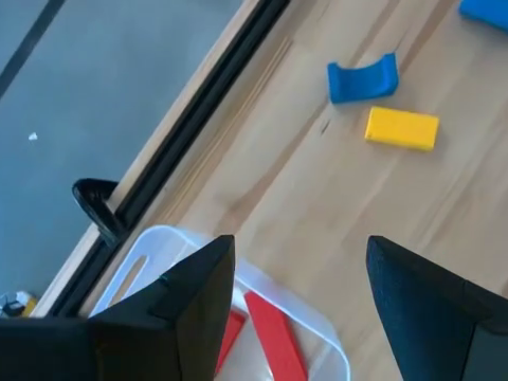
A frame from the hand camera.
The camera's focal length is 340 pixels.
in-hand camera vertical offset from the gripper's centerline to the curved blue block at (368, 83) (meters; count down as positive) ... -0.043
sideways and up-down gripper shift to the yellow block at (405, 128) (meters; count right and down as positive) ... 0.109, -0.005
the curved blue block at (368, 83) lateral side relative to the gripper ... right
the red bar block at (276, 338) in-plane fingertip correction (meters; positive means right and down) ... -0.009, 0.179
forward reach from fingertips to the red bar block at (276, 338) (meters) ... 0.157
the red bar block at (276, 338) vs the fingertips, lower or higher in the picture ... lower
